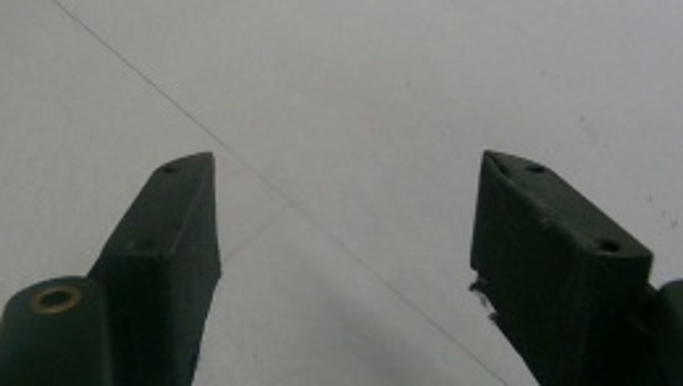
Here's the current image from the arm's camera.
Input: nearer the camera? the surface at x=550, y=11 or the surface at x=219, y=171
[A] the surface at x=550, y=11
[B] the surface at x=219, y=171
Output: [B] the surface at x=219, y=171
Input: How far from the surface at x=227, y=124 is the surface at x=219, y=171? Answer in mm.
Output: 18 mm.
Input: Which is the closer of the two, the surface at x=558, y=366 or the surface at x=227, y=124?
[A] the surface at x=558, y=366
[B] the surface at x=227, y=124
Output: [A] the surface at x=558, y=366
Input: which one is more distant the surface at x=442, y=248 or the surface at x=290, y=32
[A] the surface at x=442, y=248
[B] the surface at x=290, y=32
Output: [B] the surface at x=290, y=32
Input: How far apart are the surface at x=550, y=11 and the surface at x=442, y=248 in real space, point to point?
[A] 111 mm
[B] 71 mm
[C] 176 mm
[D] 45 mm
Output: [A] 111 mm
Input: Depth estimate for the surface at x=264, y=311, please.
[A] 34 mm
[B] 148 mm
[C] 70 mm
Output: [B] 148 mm
